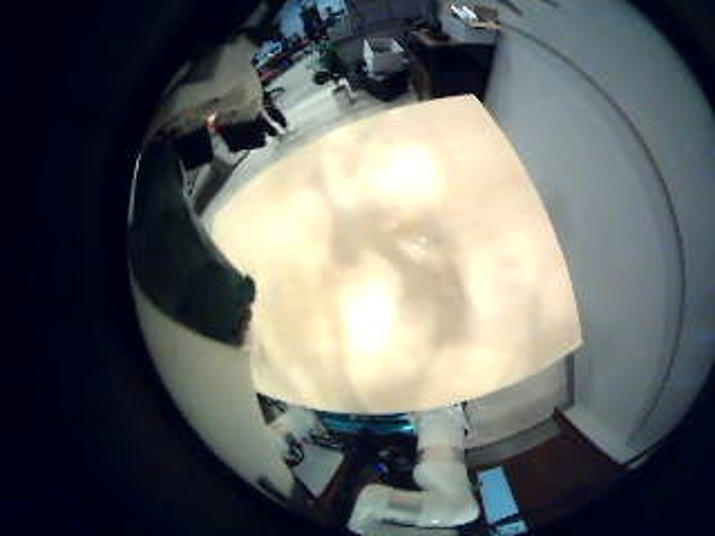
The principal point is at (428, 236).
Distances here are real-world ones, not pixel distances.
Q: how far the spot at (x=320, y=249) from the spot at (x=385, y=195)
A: About 19.2 centimetres
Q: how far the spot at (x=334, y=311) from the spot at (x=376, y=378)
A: About 16.9 centimetres
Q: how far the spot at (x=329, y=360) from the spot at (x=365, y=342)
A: About 11.2 centimetres
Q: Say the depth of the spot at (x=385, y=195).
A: About 35.7 centimetres
